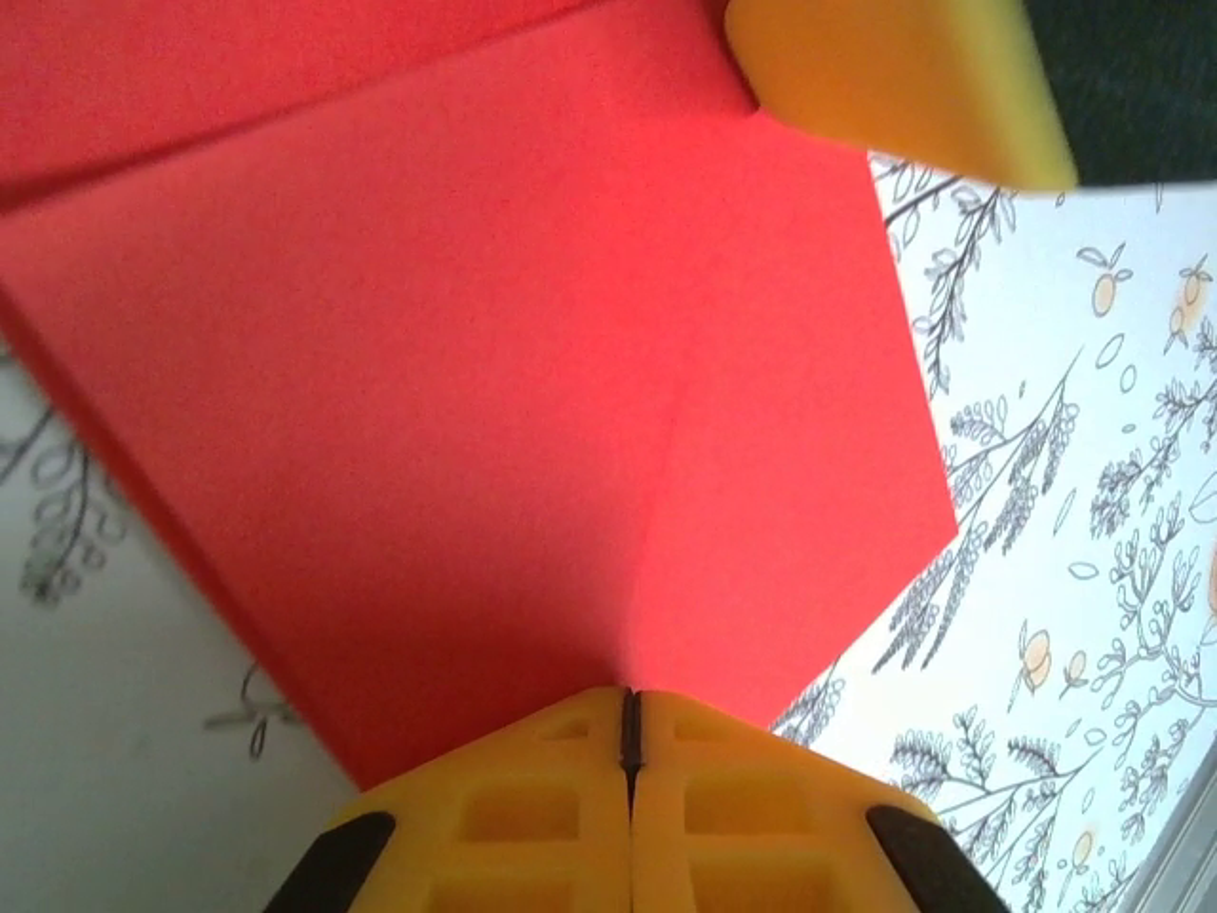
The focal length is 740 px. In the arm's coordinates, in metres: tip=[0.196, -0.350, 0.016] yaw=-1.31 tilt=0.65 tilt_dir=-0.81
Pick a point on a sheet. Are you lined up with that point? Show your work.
Sheet: pixel (495, 362)
Where the gripper would land if lowered vertically: (621, 723)
Offset right in the picture ≈ -0.016 m
Offset up in the picture ≈ 0.047 m
Picture right, in the arm's axes = (cos(yaw), sin(yaw)) = (cos(-1.31), sin(-1.31)) = (0.258, -0.966)
Picture up, in the arm's axes = (-sin(yaw), cos(yaw)) = (0.966, 0.258)
Move = offset right × picture right + offset up × picture up = -0.016 × (0.258, -0.966) + 0.047 × (0.966, 0.258) = (0.041, 0.028) m
Goal = tip + move = (0.196, -0.350) + (0.041, 0.028) = (0.237, -0.322) m
Length of the move = √(0.041² + 0.028²) = 0.050 m
Lined up (within 0.02 m)? 0.050 ≥ 0.02, so no
